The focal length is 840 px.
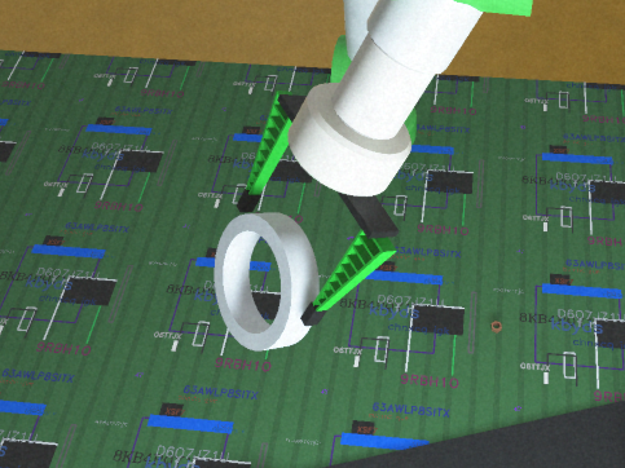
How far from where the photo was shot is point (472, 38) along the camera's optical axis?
228.4cm

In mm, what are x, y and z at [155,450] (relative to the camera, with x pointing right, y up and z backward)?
(-141, -197, -775)

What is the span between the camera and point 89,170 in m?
0.993

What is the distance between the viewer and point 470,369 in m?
0.790

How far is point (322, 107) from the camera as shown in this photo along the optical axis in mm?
519

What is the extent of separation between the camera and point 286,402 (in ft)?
2.591

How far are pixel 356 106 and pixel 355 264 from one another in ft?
0.338

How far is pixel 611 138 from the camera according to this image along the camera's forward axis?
0.948 meters

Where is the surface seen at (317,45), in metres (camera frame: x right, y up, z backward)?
(0.015, 0.520, -2.319)

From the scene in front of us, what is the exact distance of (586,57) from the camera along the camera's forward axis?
2198 mm

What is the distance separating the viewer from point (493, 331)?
811mm

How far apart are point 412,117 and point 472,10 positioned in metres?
0.492

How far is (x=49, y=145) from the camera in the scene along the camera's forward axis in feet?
3.357

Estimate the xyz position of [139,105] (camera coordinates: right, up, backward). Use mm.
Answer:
(-212, 158, -1051)
